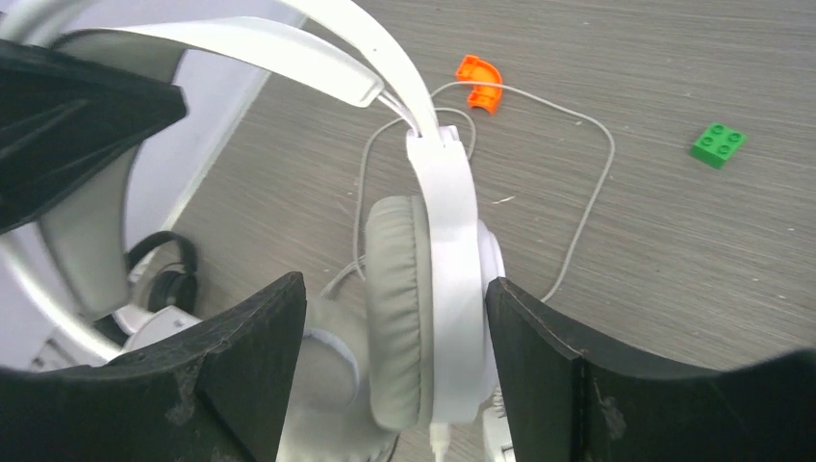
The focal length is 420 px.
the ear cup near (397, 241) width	2.3 cm
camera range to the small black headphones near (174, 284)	49.2 cm
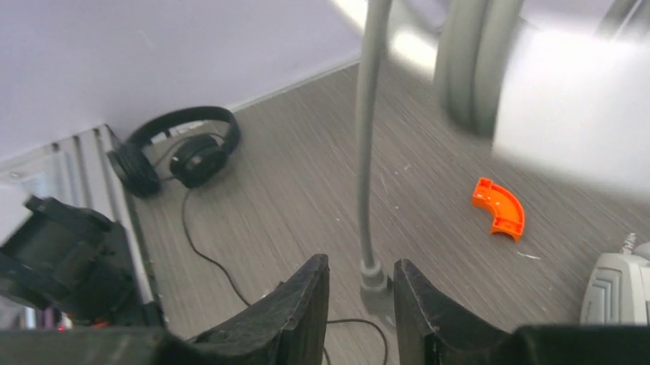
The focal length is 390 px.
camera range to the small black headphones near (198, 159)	46.3 cm
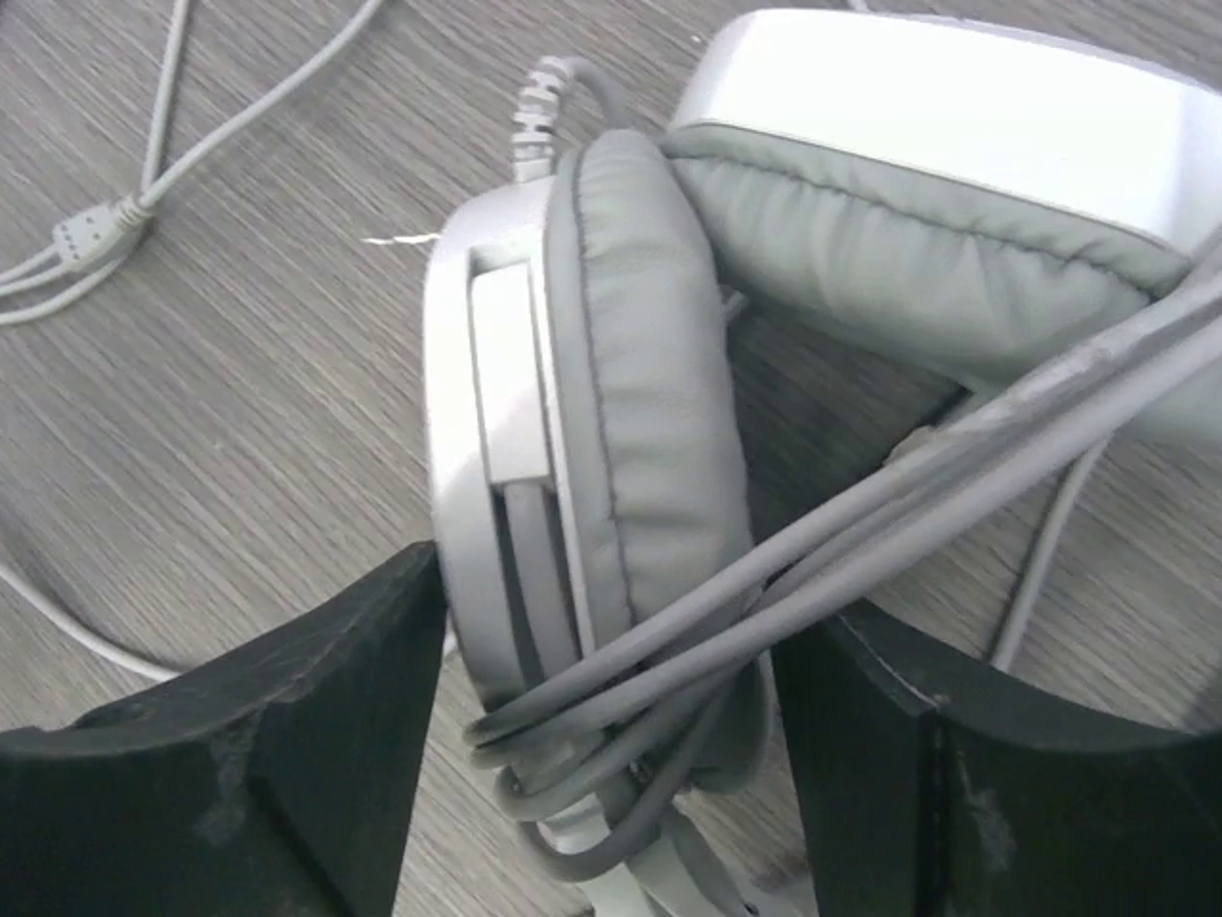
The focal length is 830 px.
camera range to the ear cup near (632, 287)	11.0 cm
